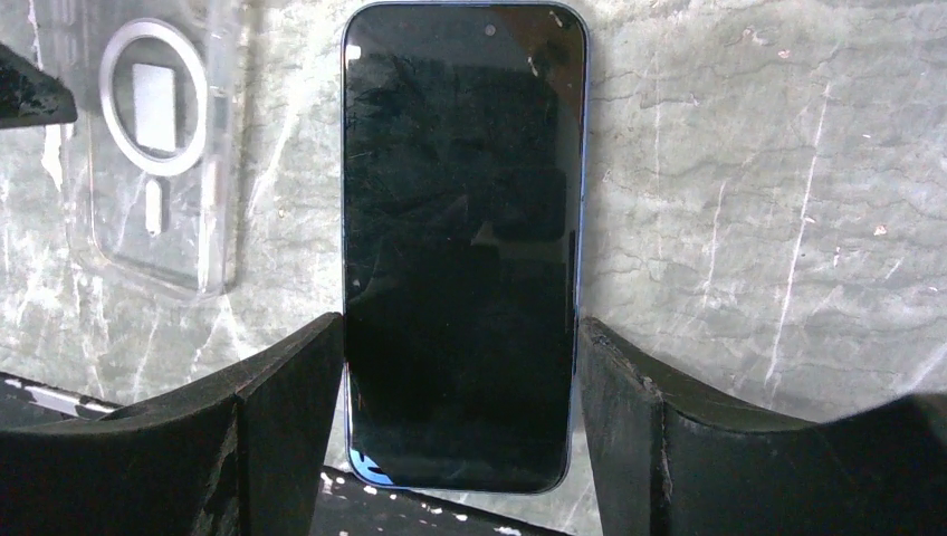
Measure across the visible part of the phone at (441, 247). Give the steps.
Real size ≈ 7.0 cm
Edges: (343, 247), (579, 247)
Apparent size = 579 − 343 = 236 px
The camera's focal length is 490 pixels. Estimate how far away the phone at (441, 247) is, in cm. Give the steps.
Depth = focal length × real size / apparent size = 490 × 7.0 / 236 = 14.5 cm
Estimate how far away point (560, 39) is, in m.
0.133
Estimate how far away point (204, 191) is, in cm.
18.9
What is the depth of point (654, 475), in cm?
8.3
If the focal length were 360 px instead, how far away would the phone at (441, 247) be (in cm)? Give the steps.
Depth = focal length × real size / apparent size = 360 × 7.0 / 236 = 10.7 cm
